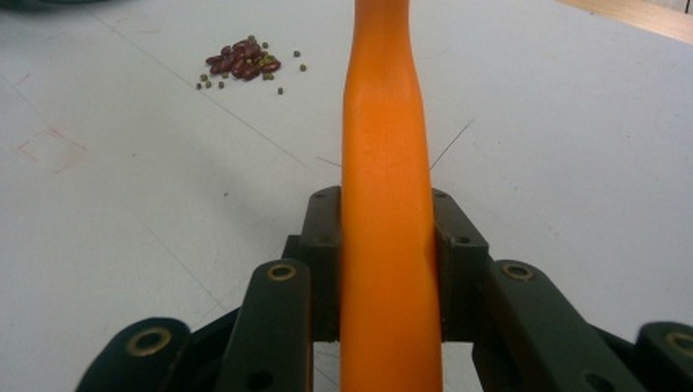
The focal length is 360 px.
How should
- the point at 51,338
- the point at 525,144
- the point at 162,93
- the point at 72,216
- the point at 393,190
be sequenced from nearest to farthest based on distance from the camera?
the point at 393,190
the point at 51,338
the point at 72,216
the point at 525,144
the point at 162,93

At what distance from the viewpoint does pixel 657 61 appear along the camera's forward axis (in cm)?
28.1

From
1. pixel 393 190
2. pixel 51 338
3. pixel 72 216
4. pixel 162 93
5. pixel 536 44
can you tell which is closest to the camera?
pixel 393 190

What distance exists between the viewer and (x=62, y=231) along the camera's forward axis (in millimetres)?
205

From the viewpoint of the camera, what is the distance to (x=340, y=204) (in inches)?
3.85

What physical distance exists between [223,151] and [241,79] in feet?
0.24

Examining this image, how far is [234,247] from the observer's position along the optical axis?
19.8 centimetres

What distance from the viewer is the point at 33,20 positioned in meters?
0.33

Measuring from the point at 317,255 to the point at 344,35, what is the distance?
0.28 m

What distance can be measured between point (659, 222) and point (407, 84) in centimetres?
19.4

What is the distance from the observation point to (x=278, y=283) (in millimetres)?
68

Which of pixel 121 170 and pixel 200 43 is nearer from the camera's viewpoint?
pixel 121 170

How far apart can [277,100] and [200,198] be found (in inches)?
3.71

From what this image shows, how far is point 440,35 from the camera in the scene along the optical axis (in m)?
0.31

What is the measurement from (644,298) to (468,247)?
16.7 centimetres

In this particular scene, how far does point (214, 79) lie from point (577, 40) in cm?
30.3

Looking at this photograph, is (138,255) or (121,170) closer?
(138,255)

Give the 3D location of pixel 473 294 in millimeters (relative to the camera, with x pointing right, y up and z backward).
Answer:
(27, -21, -76)

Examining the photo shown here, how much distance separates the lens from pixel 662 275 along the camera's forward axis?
184 mm

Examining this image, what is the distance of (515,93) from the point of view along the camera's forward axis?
0.864 ft

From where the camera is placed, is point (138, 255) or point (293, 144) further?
point (293, 144)

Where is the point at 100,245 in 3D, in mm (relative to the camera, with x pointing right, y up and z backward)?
(-139, -28, -199)

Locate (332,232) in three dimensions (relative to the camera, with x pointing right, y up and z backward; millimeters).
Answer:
(-3, -9, -83)
